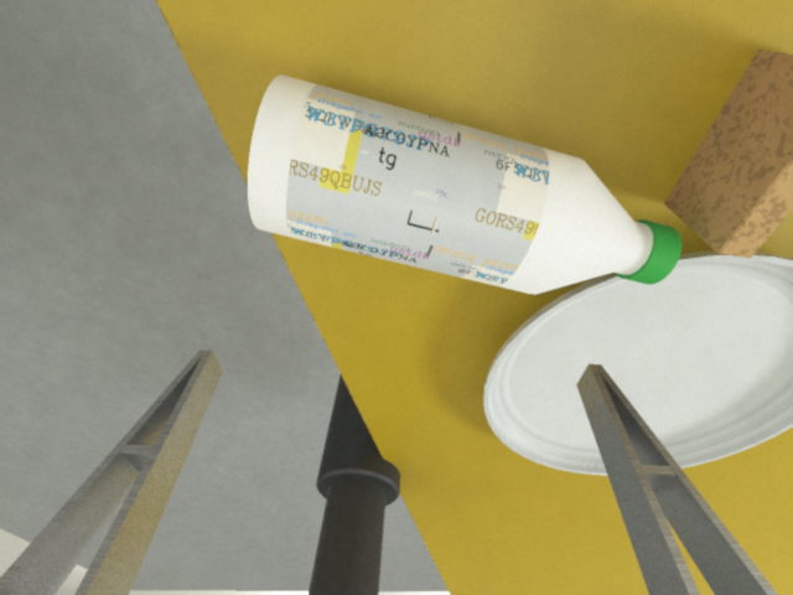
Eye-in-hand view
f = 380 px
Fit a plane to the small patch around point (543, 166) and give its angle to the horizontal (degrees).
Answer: 67°
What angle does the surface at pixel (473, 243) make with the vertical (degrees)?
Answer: 89°
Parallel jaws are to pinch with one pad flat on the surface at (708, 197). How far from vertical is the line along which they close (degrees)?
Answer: 90°
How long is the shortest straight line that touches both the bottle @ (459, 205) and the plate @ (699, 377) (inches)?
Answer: 0.2 inches
